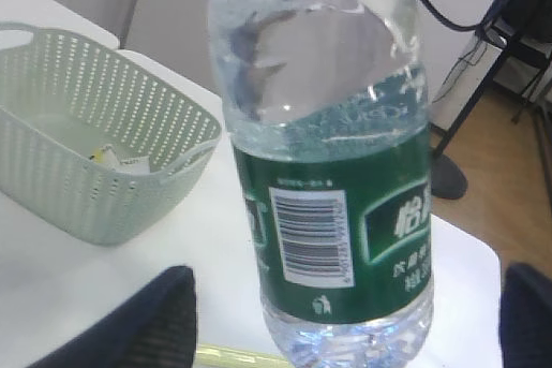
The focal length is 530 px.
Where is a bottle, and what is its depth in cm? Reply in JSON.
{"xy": [315, 45], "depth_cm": 15.0}
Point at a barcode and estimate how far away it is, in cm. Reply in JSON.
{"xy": [311, 218], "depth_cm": 16.1}
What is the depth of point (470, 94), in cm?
265.9
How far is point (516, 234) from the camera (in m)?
2.33
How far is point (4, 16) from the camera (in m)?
0.66
